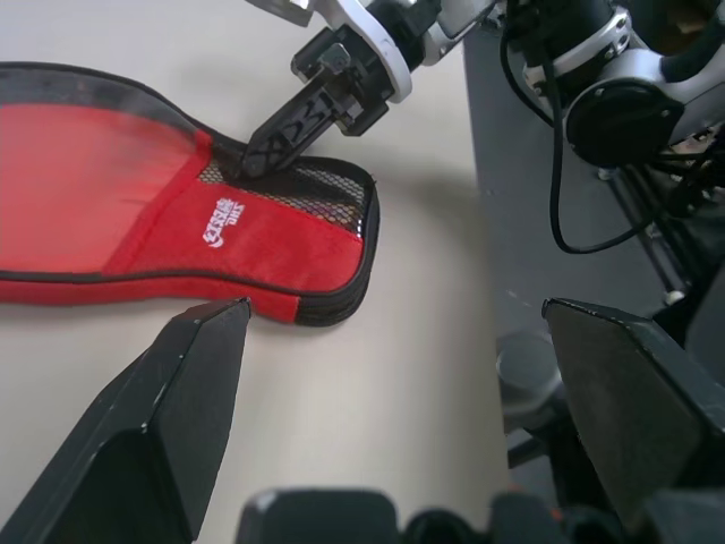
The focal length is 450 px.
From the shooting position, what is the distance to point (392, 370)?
222 millimetres

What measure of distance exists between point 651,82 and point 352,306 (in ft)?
0.716

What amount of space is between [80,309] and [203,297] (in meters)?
0.053

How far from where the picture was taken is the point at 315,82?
0.254 m

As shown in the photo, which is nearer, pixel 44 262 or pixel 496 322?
pixel 44 262

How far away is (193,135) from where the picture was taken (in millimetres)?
284

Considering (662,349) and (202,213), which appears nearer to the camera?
(662,349)

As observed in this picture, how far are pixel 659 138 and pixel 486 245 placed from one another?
12.4cm

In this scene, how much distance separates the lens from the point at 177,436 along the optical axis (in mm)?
64

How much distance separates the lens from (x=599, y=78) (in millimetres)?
274

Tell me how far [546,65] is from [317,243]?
0.181 metres

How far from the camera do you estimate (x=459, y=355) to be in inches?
9.38

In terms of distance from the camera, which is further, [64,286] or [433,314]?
[433,314]

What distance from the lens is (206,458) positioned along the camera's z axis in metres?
0.073

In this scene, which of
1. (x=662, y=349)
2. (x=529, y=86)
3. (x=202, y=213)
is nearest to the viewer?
(x=662, y=349)

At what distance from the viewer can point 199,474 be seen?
71mm

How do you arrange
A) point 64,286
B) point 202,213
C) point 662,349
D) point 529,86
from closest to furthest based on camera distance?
point 662,349, point 64,286, point 202,213, point 529,86

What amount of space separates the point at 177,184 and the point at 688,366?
25.5 cm

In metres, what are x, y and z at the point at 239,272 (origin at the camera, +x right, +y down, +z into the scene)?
(-0.061, -0.001, 0.223)

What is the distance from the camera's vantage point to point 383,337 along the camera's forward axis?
0.233 metres

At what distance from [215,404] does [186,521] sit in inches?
0.75

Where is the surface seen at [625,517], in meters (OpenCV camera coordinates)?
(0.042, 0.039, 0.070)

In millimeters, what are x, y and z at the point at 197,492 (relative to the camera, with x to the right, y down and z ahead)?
(-26, 34, 70)
